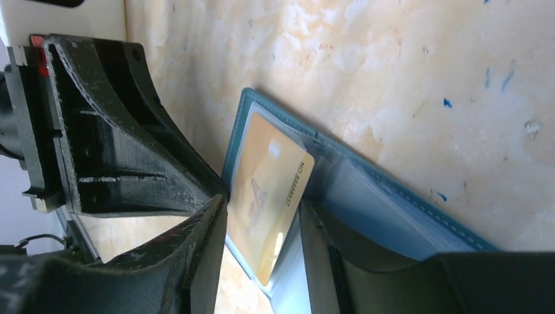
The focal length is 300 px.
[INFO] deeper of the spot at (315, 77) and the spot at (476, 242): The spot at (315, 77)
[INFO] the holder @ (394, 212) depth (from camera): 4.7 in
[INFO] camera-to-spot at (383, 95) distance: 4.9 in
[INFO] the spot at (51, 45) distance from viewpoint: 5.7 in
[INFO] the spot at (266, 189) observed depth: 6.4 in
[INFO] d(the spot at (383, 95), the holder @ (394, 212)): 1.9 in
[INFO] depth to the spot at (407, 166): 4.7 in
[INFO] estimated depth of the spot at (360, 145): 5.3 in
